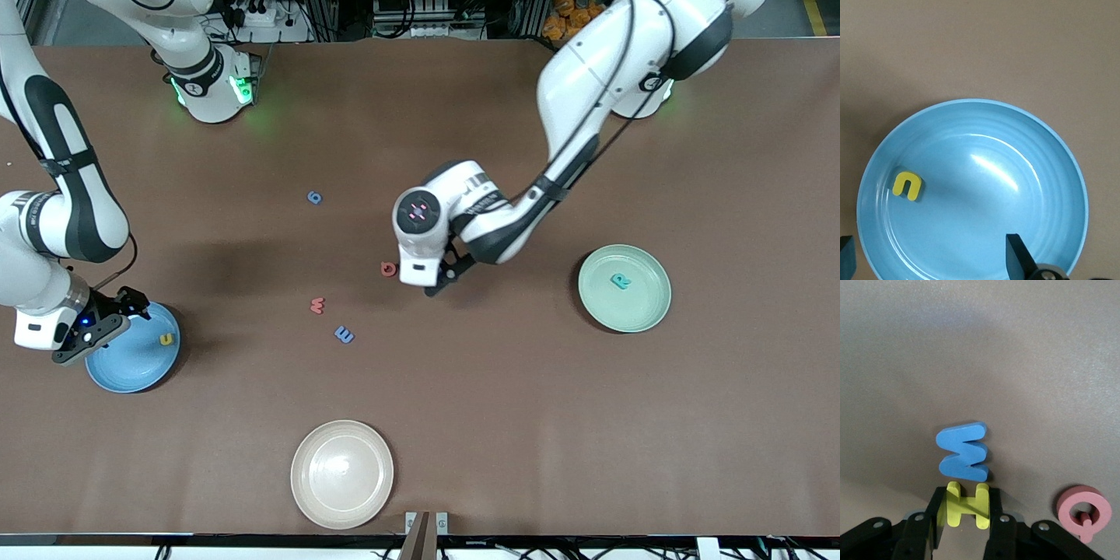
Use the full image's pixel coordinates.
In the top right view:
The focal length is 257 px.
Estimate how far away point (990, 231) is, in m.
0.235
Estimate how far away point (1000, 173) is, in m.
0.233
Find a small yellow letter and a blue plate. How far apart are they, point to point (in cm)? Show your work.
Small yellow letter: pixel (913, 177), depth ≈ 22.8 cm
Blue plate: pixel (1045, 203), depth ≈ 23.1 cm
Gap across the image ≈ 12.2 cm
Depth gap = 23.1 − 22.8 = 0.3 cm
Straight-line distance = √(gap across the image² + depth gap²) = √(12.2² + 0.3²) = 12.2 cm
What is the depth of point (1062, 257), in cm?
22.2
